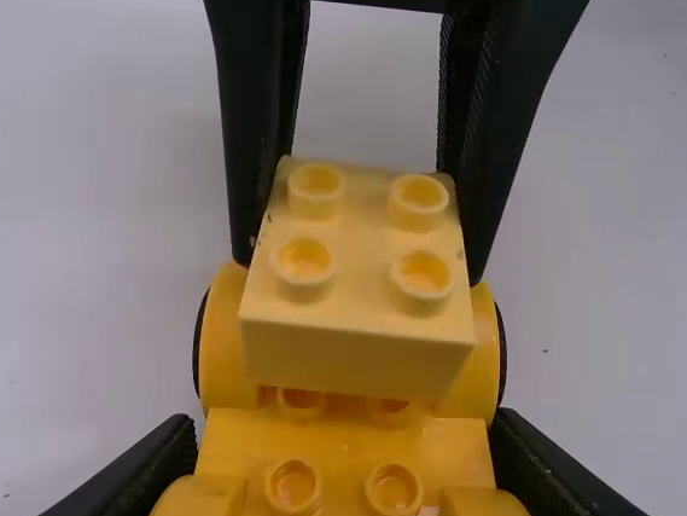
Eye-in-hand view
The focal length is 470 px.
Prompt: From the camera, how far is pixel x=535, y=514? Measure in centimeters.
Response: Pixel x=535, y=514 sits about 6.8 centimeters away.

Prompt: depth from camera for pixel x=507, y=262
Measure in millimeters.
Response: Close to 146 millimeters.

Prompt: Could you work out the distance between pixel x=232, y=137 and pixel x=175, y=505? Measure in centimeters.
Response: Roughly 5.6 centimeters.

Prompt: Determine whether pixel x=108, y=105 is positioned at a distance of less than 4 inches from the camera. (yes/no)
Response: no

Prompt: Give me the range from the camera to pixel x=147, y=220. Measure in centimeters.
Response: The depth is 14.6 centimeters.

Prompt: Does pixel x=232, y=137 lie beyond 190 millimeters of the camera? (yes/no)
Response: no

